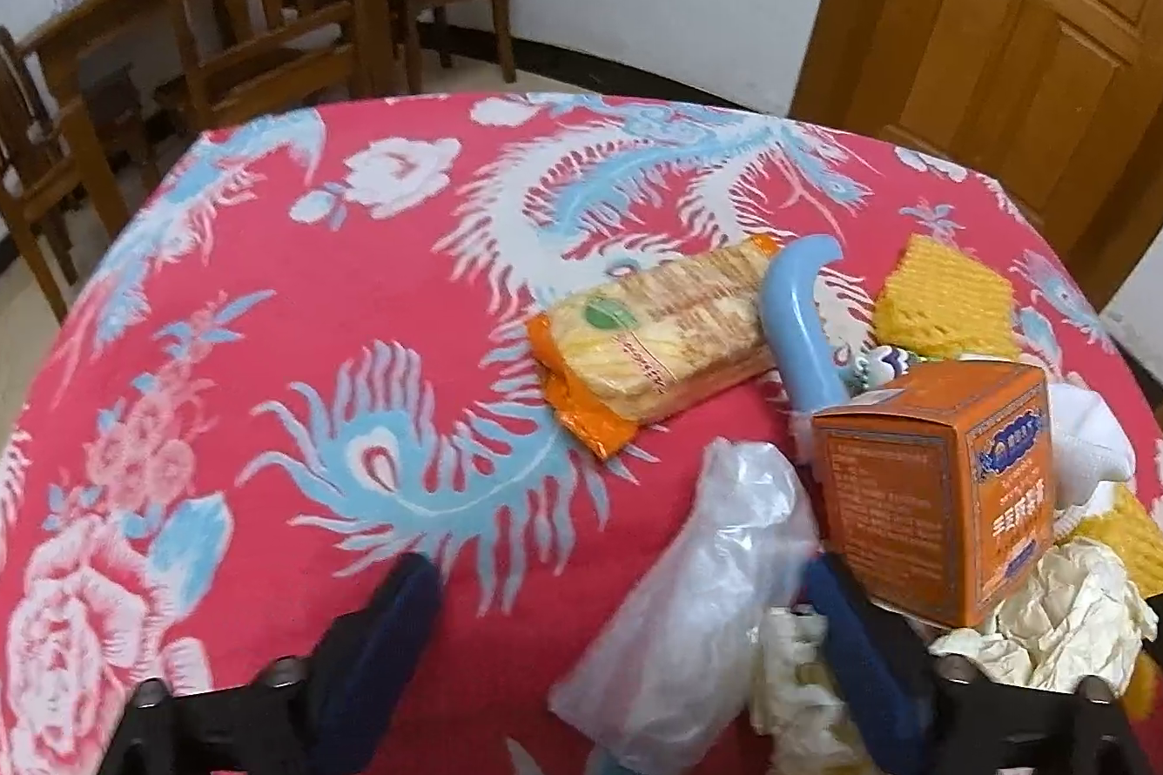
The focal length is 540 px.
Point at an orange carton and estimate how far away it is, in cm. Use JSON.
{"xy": [935, 473], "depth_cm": 9.1}
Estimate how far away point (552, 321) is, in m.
0.144
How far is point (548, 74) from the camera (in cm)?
154.2
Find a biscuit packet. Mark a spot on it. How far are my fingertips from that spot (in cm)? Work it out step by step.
Where the fingertips would meet: at (625, 555), depth ≈ 13.1 cm
Biscuit packet: at (630, 351), depth ≈ 14.0 cm
Ahead = object depth - fingertip depth = 14.0 - 13.1 = 0.9 cm
Right of the fingertips ≈ 0.1 cm
Down from the fingertips ≈ -5.1 cm
Straight-line distance = sqrt(ahead^2 + right^2 + down^2) = sqrt(0.9^2 + 0.1^2 + (-5.1)^2) = 5.2 cm
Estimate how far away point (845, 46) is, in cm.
101.8
